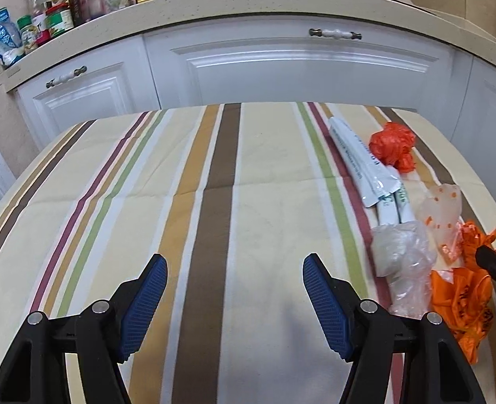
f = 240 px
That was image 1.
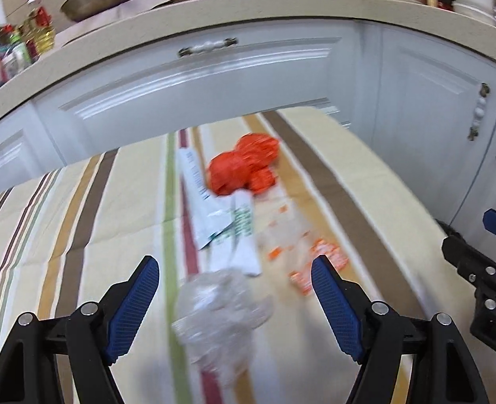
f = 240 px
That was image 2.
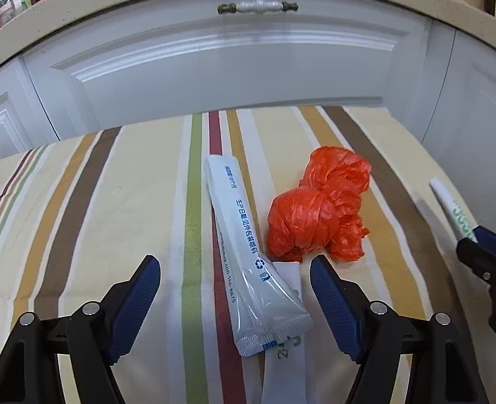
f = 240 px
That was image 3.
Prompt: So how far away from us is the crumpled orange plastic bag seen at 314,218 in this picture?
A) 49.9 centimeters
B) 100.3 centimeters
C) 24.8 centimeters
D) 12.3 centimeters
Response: D

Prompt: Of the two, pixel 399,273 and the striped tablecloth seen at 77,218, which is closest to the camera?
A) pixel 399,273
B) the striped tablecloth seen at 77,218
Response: A

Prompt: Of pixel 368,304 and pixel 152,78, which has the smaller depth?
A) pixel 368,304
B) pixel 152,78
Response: A

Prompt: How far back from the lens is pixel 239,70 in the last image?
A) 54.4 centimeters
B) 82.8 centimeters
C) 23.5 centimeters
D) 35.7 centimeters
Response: D

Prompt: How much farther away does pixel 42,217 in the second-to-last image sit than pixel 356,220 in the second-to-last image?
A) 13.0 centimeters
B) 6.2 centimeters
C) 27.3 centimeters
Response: B

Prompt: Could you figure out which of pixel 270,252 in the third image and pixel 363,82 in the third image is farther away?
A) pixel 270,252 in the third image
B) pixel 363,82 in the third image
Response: B

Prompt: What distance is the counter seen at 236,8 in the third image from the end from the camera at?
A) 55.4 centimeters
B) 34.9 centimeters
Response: B

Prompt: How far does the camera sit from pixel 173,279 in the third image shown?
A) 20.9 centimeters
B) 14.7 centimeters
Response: B

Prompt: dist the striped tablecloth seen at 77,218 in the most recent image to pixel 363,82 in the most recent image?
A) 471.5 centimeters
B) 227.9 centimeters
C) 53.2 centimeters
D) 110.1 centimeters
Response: C

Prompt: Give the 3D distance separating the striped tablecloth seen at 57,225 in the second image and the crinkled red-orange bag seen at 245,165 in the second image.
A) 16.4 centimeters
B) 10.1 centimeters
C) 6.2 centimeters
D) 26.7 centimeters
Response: D

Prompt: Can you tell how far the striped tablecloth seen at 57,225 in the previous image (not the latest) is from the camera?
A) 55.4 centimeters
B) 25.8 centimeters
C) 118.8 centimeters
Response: B

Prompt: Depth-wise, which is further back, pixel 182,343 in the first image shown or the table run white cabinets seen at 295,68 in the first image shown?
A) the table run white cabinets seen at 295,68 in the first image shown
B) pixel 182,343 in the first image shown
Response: A

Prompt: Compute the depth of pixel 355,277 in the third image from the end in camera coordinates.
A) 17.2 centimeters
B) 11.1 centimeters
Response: A

